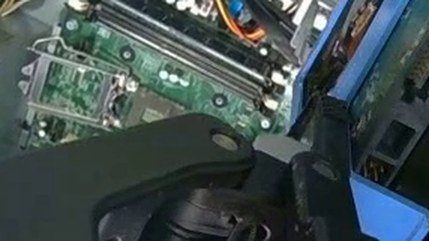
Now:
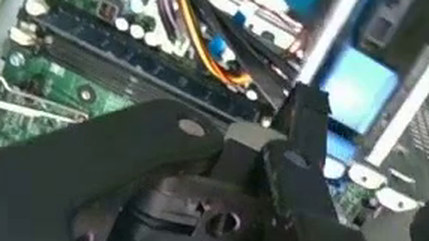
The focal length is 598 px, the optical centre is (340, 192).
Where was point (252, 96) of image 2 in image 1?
[264, 52]
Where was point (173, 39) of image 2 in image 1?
[199, 3]
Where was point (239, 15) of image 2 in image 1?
out of view
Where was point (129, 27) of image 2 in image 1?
out of view
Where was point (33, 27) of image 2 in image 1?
out of view
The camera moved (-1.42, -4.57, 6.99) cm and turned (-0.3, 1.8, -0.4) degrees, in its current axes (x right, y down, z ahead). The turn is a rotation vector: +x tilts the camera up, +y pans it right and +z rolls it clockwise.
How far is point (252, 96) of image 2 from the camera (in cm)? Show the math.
Same point in image 1: (264, 52)
Lens distortion: small
With the camera's turn undone = (264, 52) rotated by (0.3, -1.8, 0.4) degrees = (246, 47)
Disparity in y = 47 − 96 = -49 px
Pixels from centre = 47 − 192 = -145 px
Depth = (focal length × move down − pixels from centre × move ahead) ÷ disparity = (598 × (-4.57) − (-145) × 6.99) ÷ (-49) = (-2732.86 − (-1013.55)) ÷ (-49) = -1719.31 ÷ (-49) = 35.1 cm
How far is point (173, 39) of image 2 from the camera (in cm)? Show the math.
Same point in image 1: (199, 3)
Lens distortion: small
With the camera's turn undone = (199, 3) rotated by (0.3, -1.8, 0.4) degrees = (180, -3)
Disparity in y = -3 − 39 = -42 px
Pixels from centre = -3 − 192 = -195 px
Depth = (focal length × move down − pixels from centre × move ahead) ÷ disparity = (598 × (-4.57) − (-195) × 6.99) ÷ (-42) = (-2732.86 − (-1363.05)) ÷ (-42) = -1369.81 ÷ (-42) = 32.6 cm
